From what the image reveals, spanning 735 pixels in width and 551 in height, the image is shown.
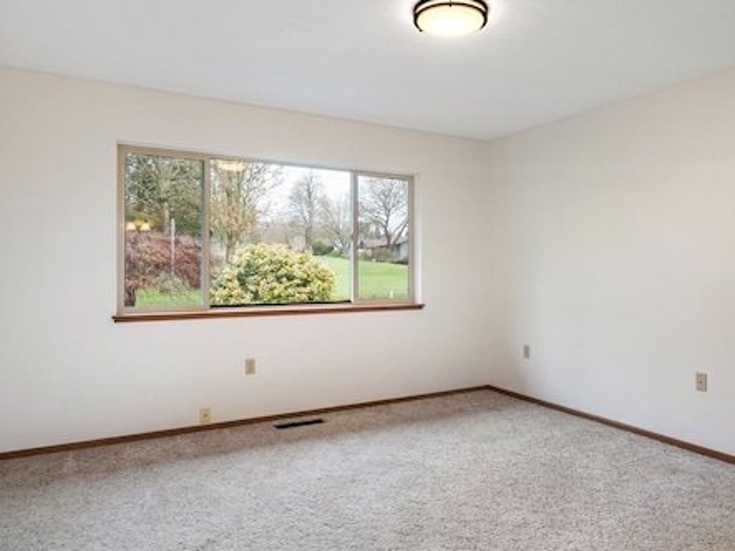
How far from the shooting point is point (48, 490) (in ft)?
9.49

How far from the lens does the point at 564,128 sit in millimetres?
4122

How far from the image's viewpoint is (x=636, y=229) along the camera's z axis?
11.6ft

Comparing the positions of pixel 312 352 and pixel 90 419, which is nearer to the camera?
pixel 90 419

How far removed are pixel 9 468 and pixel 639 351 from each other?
3970 mm

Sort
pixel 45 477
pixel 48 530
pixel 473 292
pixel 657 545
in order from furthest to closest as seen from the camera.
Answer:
1. pixel 473 292
2. pixel 45 477
3. pixel 48 530
4. pixel 657 545

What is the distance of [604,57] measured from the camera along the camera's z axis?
9.41ft

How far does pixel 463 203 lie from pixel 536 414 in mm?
2028

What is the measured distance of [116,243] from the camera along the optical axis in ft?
12.0

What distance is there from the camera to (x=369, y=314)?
14.7ft

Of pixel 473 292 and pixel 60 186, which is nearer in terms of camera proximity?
pixel 60 186

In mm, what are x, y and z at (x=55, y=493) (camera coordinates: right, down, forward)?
(-1551, 1097, 2848)

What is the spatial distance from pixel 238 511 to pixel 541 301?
9.53ft

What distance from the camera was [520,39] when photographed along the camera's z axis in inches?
106

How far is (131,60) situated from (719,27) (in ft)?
10.5

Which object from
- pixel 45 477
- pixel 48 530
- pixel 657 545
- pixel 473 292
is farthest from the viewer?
pixel 473 292

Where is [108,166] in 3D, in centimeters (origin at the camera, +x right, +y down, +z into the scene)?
(-166, -71, 360)

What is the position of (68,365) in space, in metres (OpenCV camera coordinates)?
(-1.85, 0.57, 3.53)

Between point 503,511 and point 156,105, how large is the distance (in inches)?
131

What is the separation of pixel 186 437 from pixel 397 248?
89.3 inches

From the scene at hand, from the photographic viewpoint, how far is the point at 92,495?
2812mm

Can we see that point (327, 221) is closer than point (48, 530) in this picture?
No

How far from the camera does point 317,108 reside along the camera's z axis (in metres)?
4.06
